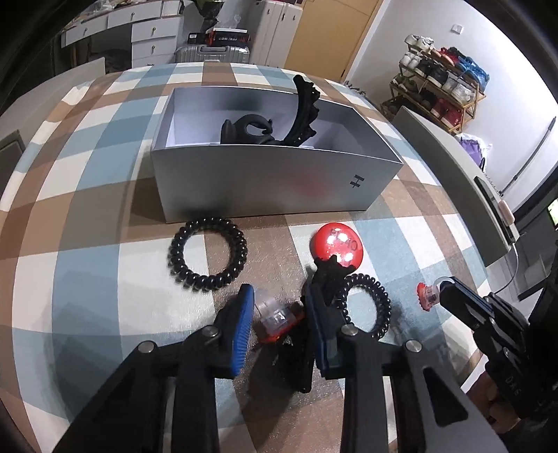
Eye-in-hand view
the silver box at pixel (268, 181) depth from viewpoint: 13.1 cm
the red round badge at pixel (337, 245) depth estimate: 15.8 cm
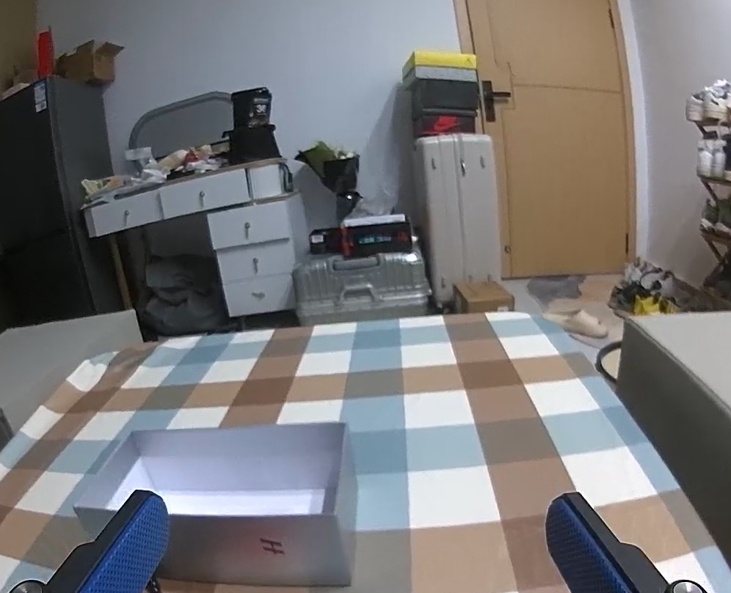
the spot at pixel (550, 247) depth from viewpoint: 225.1 cm
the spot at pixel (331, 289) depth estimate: 160.1 cm
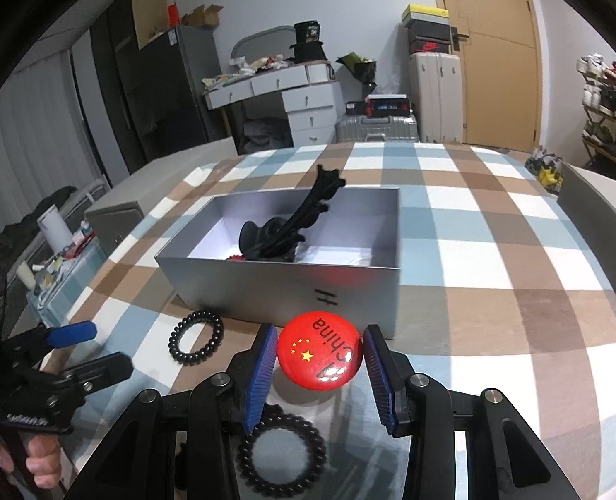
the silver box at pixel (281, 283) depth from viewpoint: 15.0 cm
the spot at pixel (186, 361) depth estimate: 16.5 cm
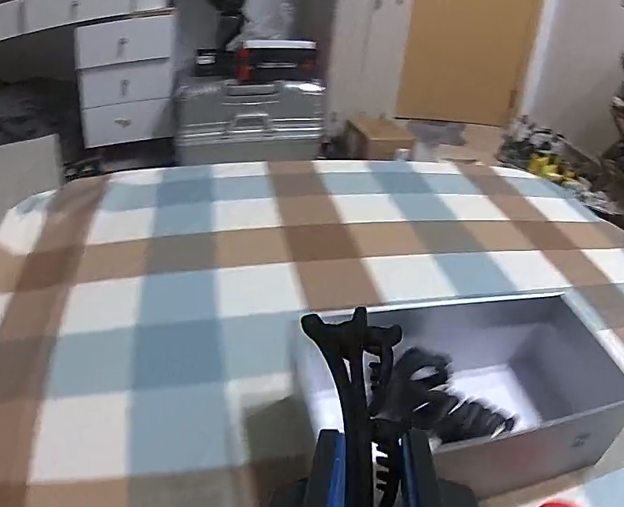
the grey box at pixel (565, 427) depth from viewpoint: 19.4 cm
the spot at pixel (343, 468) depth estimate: 9.6 cm
